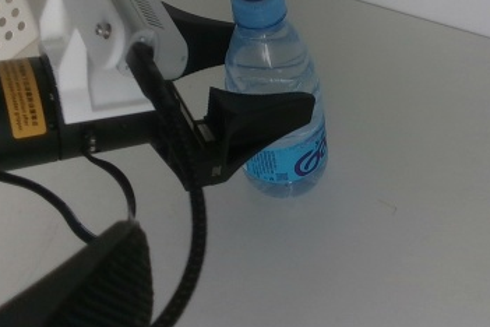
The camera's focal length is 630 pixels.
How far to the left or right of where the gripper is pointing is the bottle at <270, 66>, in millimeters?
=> 31 millimeters left
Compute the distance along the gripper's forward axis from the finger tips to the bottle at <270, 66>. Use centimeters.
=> approximately 26.5 centimeters
